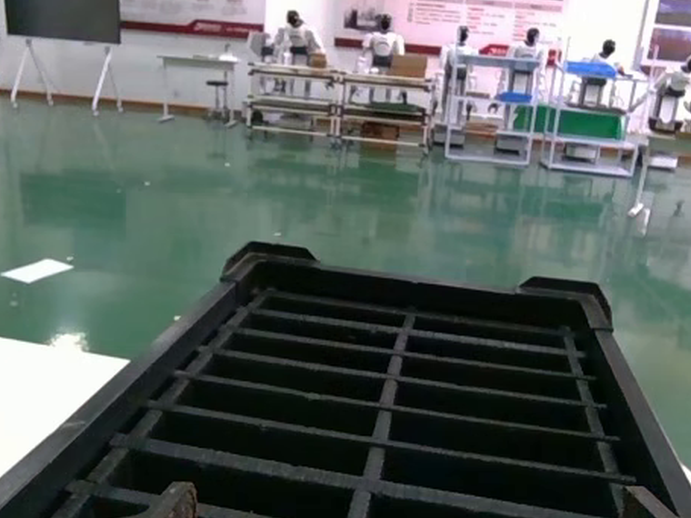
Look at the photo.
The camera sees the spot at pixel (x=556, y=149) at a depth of 568.3 centimeters.
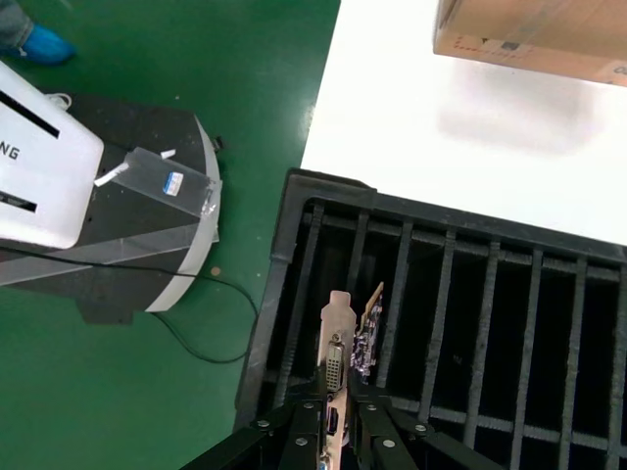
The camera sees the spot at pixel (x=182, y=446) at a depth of 103.1 centimeters.
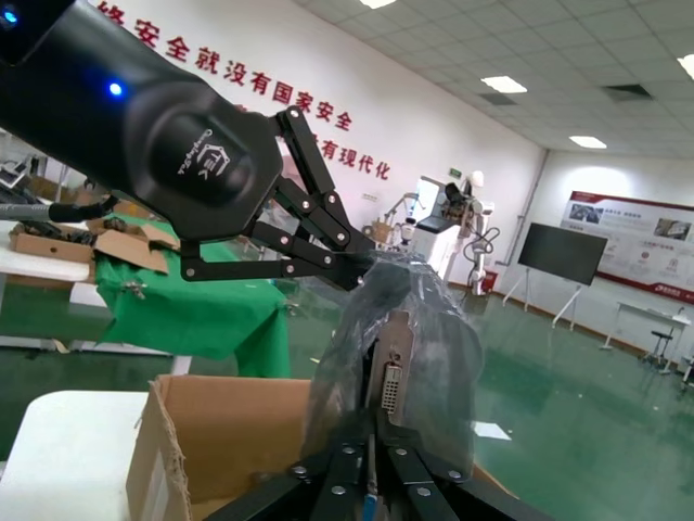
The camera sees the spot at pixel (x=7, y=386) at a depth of 177.4 centimeters.
